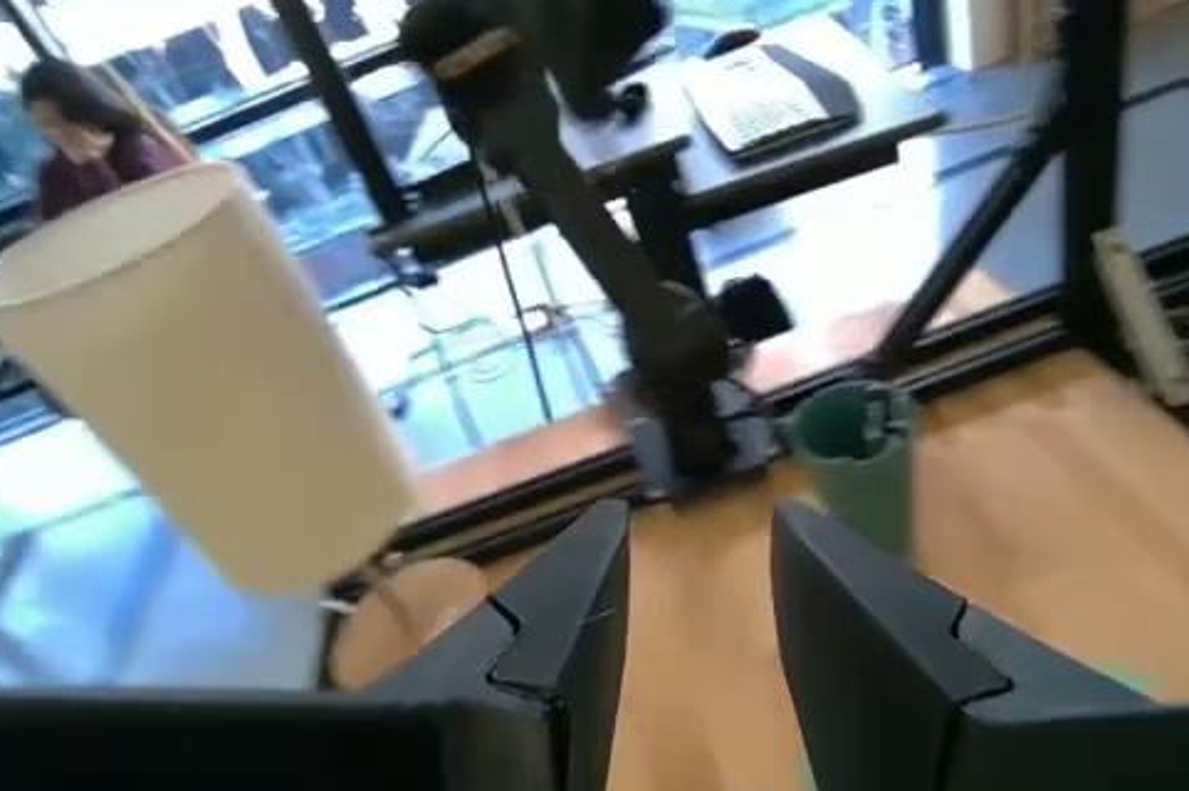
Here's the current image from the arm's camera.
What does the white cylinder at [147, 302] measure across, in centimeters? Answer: 13.9 cm.
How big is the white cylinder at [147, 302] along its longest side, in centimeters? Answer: 27.7 cm.
